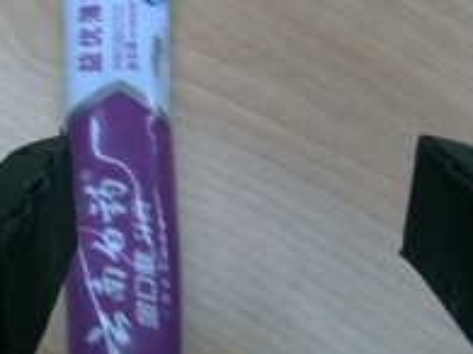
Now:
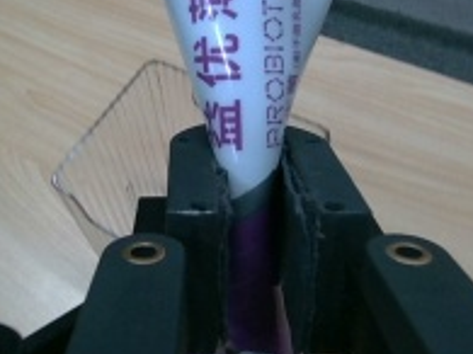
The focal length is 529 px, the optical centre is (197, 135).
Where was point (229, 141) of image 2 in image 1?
moved
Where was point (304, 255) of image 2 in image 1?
on the gripper
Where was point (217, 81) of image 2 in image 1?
moved
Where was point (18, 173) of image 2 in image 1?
out of view
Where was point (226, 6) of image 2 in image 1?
moved
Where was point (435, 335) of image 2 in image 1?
on the gripper
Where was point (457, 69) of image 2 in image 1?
out of view
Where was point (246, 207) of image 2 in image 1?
moved
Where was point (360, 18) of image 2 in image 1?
out of view
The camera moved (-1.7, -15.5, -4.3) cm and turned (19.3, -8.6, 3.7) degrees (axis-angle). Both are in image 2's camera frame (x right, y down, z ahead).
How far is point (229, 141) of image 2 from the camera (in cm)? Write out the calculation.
Match in image 1: it moved, so can't triangulate
Estimated depth ≈ 8.6 cm
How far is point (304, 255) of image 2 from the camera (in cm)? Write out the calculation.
Match in image 1: it moves with the camera, so can't triangulate
Estimated depth ≈ 7.8 cm
